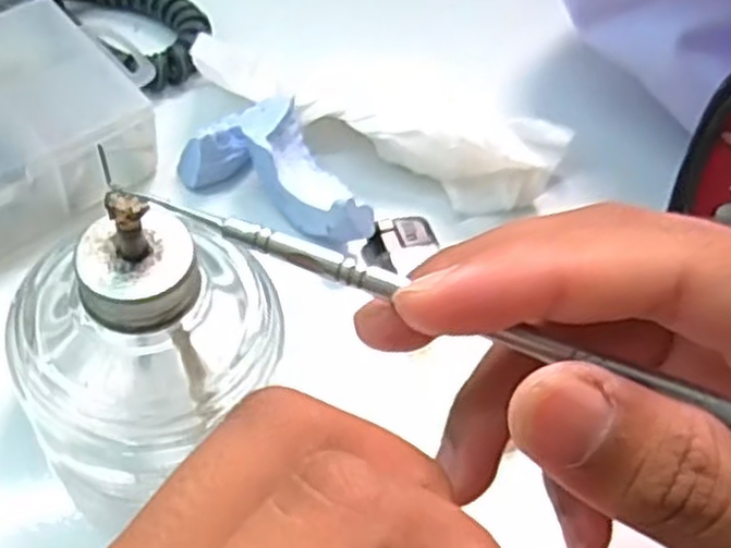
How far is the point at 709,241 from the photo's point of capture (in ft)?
0.479

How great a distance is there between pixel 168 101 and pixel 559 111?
0.503 ft

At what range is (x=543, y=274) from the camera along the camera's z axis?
0.142 meters

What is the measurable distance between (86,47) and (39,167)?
2.18 inches

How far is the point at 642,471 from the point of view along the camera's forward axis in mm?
140

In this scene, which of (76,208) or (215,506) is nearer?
(215,506)

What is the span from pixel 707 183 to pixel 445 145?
0.084 m

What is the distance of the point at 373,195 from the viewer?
30.1 centimetres

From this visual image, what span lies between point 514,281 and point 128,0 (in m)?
0.258

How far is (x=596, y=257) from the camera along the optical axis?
14.2cm

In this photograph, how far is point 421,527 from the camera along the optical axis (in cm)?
10.8

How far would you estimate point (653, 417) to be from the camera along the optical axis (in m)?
0.141

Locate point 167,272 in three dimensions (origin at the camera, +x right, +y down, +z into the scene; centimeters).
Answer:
(-4.7, 0.0, 19.1)

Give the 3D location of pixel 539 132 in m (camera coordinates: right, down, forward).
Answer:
(0.063, -0.051, 0.310)

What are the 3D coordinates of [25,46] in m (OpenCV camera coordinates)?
(-0.119, -0.080, 0.282)

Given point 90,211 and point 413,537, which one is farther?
point 90,211

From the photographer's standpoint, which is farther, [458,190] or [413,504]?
[458,190]

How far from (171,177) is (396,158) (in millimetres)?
81

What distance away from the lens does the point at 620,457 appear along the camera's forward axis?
140 mm

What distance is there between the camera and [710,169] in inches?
10.81
